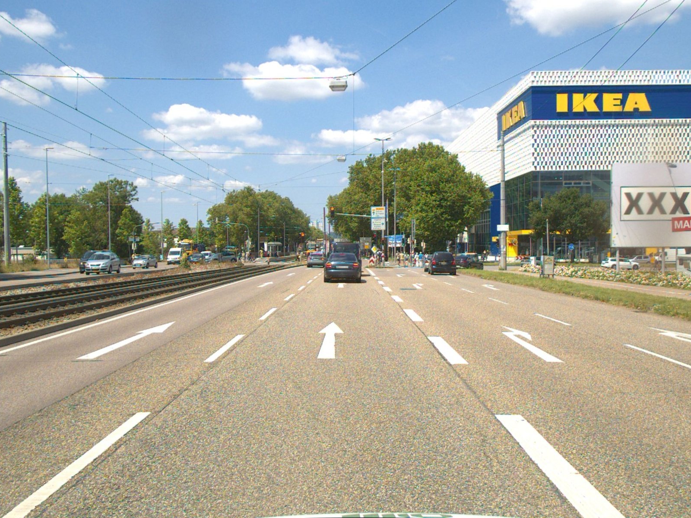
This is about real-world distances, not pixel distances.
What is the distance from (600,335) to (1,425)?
10.4 metres

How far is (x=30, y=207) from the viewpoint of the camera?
6593 cm

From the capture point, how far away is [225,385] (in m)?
7.91

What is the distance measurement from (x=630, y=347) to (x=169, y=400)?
25.0 feet

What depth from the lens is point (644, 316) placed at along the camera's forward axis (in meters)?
17.0

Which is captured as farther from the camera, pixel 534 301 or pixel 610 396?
pixel 534 301

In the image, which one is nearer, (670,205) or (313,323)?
(313,323)

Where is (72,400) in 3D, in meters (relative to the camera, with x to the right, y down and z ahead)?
(-2.78, 1.38, 7.18)

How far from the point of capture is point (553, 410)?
6.69 metres

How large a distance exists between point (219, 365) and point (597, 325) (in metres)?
9.04

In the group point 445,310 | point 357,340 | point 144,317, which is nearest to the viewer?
point 357,340

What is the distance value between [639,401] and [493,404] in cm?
163

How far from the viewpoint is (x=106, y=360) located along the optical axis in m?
9.82

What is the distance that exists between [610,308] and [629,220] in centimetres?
1892

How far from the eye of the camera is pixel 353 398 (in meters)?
7.24

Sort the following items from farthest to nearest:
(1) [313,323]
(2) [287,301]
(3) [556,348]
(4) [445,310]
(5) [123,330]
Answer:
1. (2) [287,301]
2. (4) [445,310]
3. (1) [313,323]
4. (5) [123,330]
5. (3) [556,348]

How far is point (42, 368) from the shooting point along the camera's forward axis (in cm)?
923

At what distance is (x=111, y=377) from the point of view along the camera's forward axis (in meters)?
8.61

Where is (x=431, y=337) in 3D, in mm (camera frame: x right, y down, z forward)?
(1513, 1323, 12248)

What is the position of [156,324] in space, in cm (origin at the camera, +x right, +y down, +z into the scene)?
(-387, 129, 1444)

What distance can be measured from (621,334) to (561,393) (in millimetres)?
6322

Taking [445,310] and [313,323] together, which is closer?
[313,323]

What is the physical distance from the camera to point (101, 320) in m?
15.3
